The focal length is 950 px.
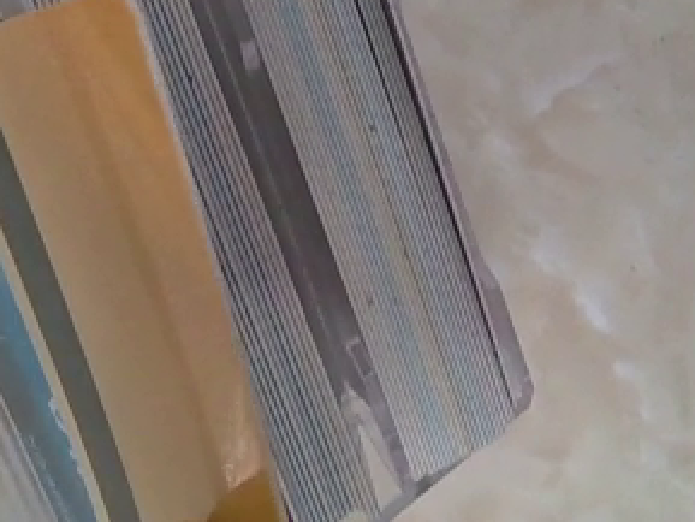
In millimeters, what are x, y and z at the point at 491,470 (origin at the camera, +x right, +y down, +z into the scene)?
(34, 50, 234)

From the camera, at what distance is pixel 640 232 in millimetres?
253

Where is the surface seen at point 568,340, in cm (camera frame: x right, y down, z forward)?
(5.5, 2.0, 24.4)

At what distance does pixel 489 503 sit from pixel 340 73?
11.2cm

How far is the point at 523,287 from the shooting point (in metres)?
0.235

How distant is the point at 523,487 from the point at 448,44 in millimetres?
109

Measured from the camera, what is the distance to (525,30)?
0.756ft

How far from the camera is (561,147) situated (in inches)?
9.39

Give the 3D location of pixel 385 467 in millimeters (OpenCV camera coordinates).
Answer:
(8, 43, 203)

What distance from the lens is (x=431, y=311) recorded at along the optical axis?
0.207m

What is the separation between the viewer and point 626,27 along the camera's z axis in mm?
246

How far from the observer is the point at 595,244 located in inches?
9.68

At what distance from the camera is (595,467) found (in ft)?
0.823

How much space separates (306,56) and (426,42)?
4.1 centimetres

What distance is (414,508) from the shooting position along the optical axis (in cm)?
22.4
